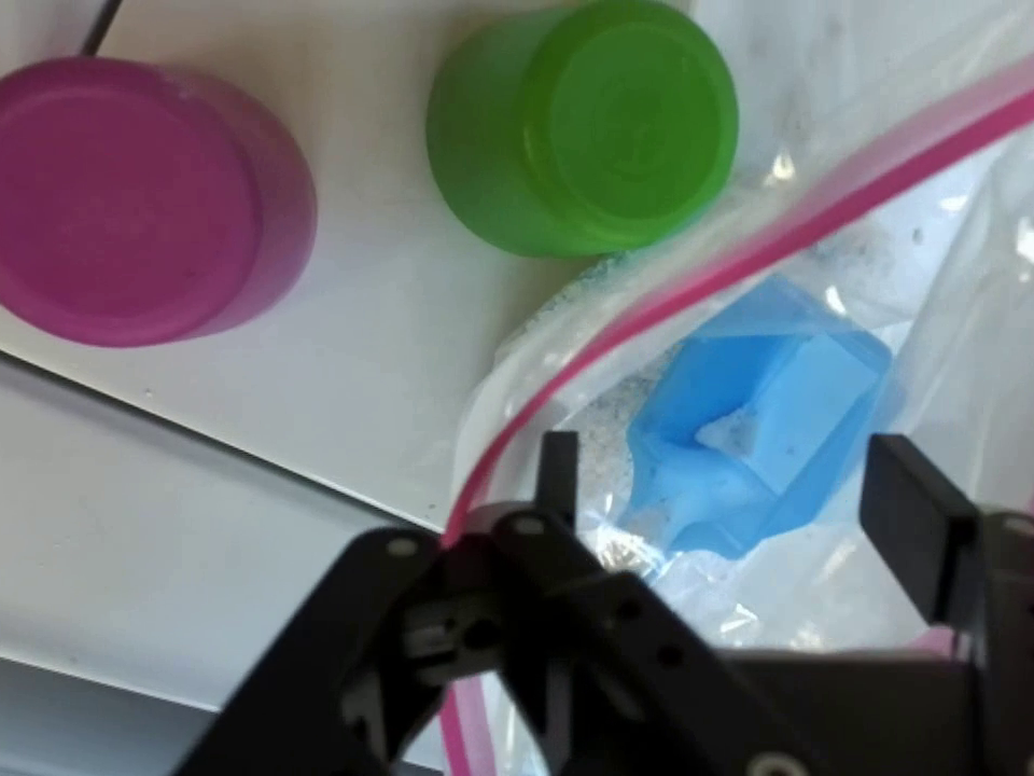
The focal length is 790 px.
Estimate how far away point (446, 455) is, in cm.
28.1
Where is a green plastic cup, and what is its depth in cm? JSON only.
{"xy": [582, 111], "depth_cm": 17.7}
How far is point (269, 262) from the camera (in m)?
0.185
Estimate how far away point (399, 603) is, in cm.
10.2
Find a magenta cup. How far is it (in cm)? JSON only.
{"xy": [131, 192], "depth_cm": 15.6}
